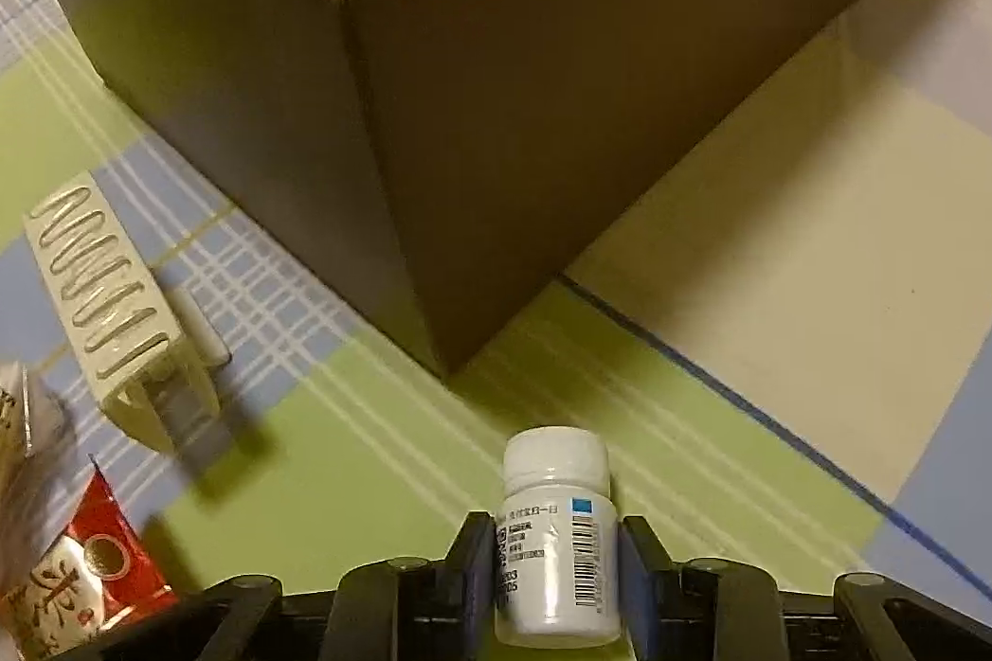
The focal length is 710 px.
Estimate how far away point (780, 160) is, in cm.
22.9
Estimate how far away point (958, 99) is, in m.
0.249
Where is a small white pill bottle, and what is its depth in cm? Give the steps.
Position in the image: (557, 544)
Opposite edges: (558, 426), (558, 649)
Size in the image = 649 - 426 = 223 px
Physical size ≈ 4.4 cm
Distance from the camera = focal length · physical size / size in the image = 710 · 4.4 / 223 = 14.0 cm
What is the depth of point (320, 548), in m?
0.169
